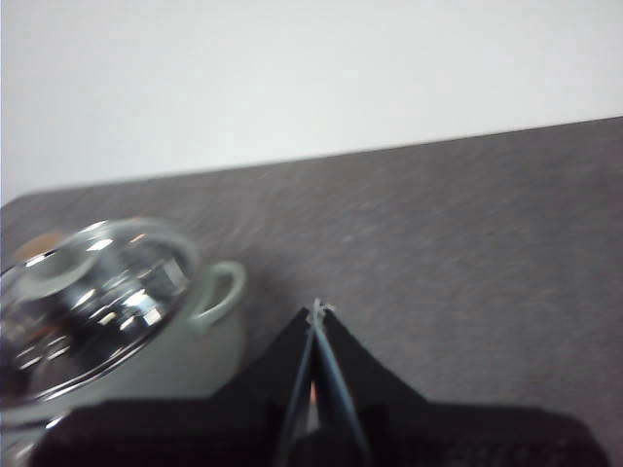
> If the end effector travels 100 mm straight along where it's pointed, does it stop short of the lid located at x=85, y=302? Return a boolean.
True
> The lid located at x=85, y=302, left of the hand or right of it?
Left.
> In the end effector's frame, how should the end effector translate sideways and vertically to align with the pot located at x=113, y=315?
Left: 225 mm and down: 187 mm.
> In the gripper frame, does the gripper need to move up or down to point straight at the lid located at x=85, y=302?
Down.
